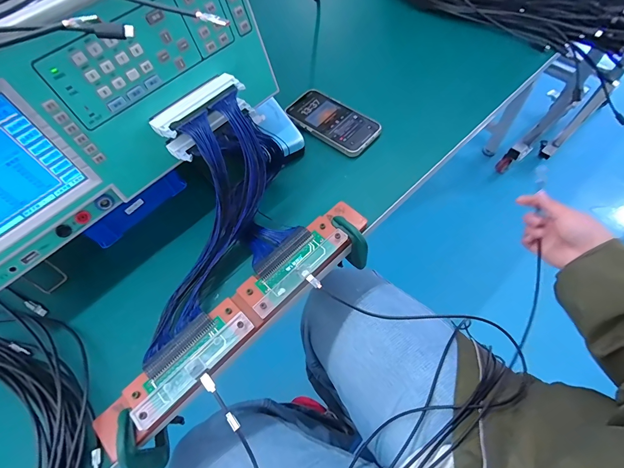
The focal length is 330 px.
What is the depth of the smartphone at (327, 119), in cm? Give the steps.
Edge pixels: (298, 98), (371, 144)
Actual size parallel to the image plane: about 13.5 cm
Size in the image = sqrt((371 - 298)^2 + (144 - 98)^2) = 86 px
Depth = focal length * actual size / size in the image = 330 * 13.5 / 86 = 51.8 cm
